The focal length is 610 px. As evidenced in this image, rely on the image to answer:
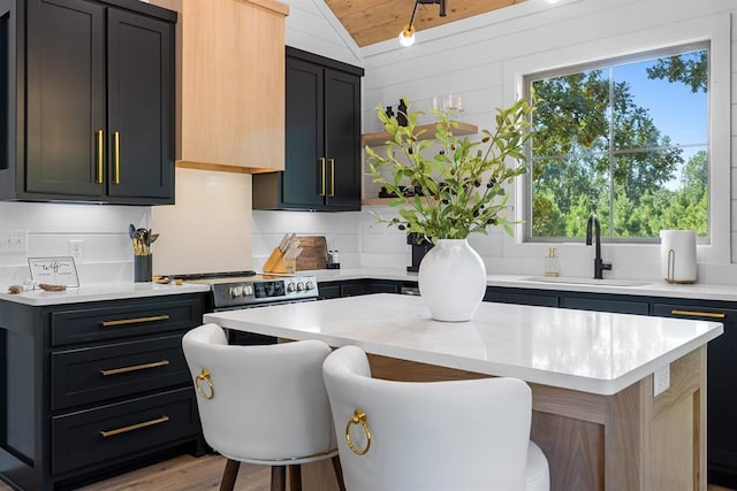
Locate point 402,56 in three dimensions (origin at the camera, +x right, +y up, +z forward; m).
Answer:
(0.28, 1.53, 4.96)

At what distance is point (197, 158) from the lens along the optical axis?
3.56 meters

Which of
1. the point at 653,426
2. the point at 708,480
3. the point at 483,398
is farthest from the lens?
the point at 708,480

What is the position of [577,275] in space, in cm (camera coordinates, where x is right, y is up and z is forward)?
(134, -19, 394)

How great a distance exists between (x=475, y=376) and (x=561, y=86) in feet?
9.82

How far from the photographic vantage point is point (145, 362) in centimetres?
305

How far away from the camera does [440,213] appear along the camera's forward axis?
6.48 feet

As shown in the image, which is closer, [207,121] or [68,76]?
[68,76]

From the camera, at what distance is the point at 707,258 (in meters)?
3.41

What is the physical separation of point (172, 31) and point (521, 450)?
317 cm

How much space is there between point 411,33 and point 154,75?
1460 mm

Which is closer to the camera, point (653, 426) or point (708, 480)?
point (653, 426)

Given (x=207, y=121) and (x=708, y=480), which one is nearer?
(x=708, y=480)

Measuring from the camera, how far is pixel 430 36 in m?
4.74

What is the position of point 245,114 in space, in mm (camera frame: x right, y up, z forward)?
(-768, 822, 3834)

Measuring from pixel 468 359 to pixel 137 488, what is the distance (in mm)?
2158

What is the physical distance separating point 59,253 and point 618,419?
3.01 m

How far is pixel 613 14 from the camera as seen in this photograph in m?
3.80

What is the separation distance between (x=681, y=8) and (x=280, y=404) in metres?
3.34

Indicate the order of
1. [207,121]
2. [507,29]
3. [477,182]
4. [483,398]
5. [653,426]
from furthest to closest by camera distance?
[507,29] → [207,121] → [477,182] → [653,426] → [483,398]

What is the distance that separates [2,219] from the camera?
3.15 metres

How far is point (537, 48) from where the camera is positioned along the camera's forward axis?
4145 millimetres

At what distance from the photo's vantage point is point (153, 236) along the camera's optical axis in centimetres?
356
